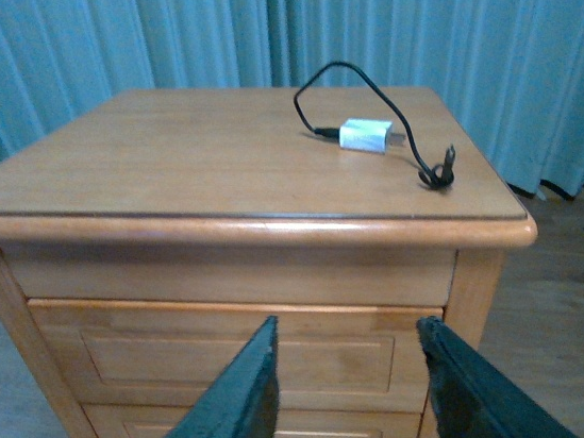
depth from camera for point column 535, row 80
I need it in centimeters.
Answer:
about 104 cm
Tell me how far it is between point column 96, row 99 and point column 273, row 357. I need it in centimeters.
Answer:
about 128 cm
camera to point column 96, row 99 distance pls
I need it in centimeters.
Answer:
about 119 cm
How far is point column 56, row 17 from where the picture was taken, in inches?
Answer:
about 43 in
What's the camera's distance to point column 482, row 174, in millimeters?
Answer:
about 356 mm
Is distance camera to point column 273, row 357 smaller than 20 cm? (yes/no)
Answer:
yes
